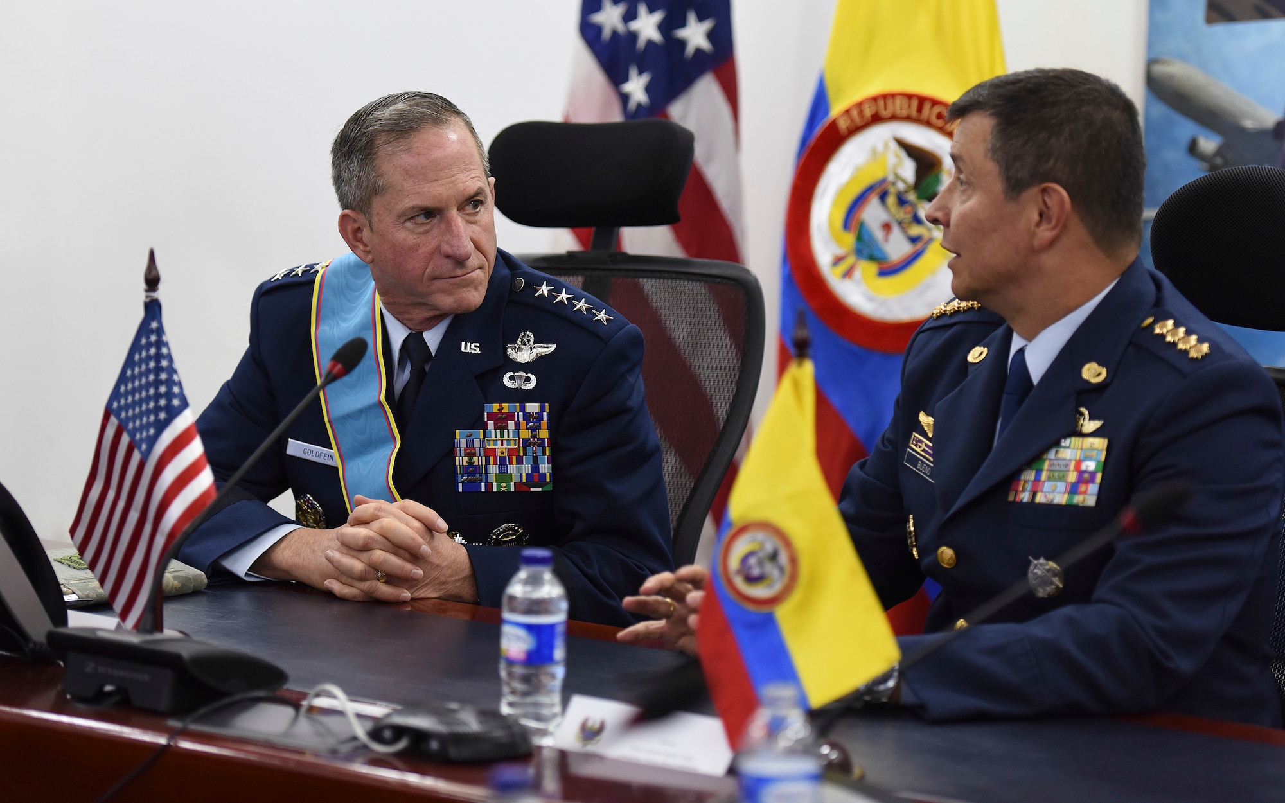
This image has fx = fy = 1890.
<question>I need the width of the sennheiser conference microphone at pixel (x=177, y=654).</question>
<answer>0.16 m</answer>
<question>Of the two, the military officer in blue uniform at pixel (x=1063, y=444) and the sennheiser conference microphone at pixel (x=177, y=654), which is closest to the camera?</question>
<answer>the sennheiser conference microphone</answer>
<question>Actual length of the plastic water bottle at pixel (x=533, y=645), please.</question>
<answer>0.20 m</answer>
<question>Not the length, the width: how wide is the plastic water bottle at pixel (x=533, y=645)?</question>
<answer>0.07 m</answer>
